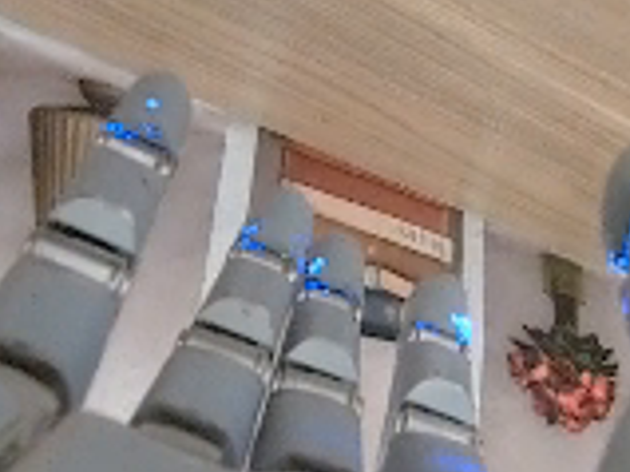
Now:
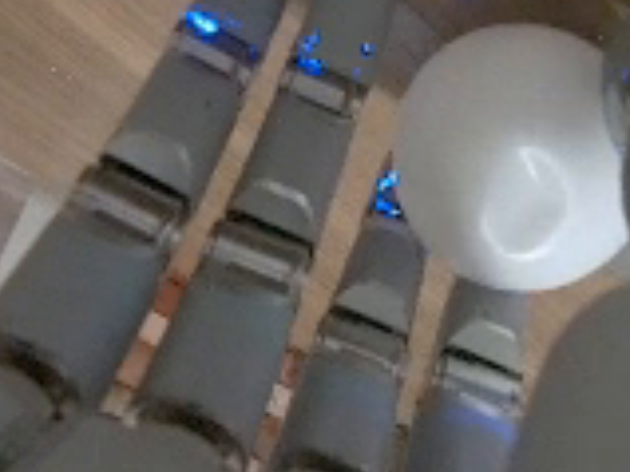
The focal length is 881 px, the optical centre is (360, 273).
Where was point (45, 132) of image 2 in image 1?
[248, 58]
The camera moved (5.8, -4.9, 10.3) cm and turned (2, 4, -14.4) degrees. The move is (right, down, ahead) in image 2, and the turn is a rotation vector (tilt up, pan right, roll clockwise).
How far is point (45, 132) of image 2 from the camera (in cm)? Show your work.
Same point in image 1: (248, 58)
Lens distortion: small, but non-square pixels can throw off triangulation
Estimated depth ≈ 33.3 cm
